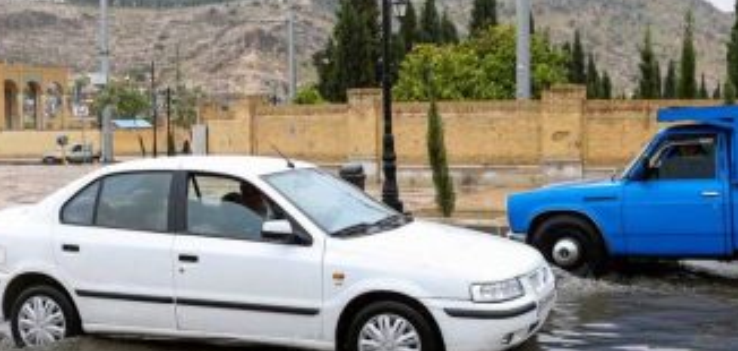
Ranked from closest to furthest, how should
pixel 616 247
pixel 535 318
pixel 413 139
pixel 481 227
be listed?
1. pixel 535 318
2. pixel 616 247
3. pixel 481 227
4. pixel 413 139

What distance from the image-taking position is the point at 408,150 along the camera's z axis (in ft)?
112

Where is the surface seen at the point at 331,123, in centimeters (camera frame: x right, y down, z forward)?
(-122, -171, 3662)

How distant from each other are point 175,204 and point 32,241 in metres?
1.29

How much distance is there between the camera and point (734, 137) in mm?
11928

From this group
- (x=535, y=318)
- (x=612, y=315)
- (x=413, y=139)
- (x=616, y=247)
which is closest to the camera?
(x=535, y=318)

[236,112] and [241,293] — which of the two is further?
[236,112]

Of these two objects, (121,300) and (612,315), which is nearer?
(121,300)

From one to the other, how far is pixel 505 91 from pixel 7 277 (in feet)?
143

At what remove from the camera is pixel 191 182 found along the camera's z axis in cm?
855

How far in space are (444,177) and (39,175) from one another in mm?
29049

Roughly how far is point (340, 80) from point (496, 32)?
25.3ft

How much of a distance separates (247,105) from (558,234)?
88.3 feet

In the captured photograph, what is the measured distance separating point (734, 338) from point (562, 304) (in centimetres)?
230

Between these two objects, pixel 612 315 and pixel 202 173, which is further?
pixel 612 315

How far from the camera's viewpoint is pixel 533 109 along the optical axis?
3229 cm

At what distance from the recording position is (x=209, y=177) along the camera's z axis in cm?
856

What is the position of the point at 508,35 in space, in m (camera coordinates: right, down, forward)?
(6.60, -6.66, 52.78)

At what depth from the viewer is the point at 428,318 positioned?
7636mm

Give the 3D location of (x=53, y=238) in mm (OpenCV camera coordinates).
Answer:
(-2474, 496, 8825)

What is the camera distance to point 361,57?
172 feet

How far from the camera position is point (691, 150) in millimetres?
12251

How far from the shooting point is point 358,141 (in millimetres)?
35230
